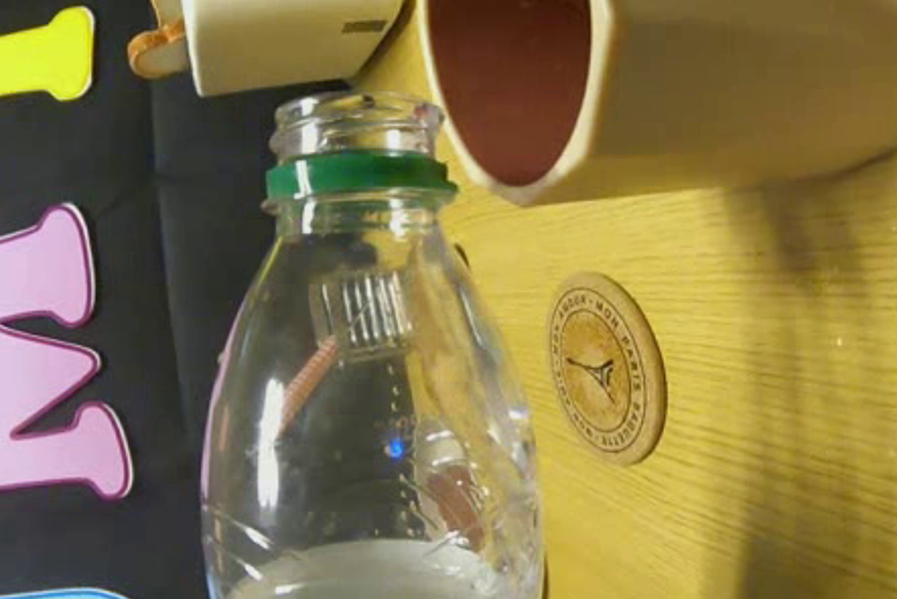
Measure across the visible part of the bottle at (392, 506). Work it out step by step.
Physical size: about 5.5 cm
Endpoints: (203, 518), (536, 498)
Size in the image = sqrt((536 - 203)^2 + (518 - 498)^2) = 334 px
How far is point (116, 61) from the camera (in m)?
0.654
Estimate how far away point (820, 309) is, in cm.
16.5
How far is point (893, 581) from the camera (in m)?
0.141
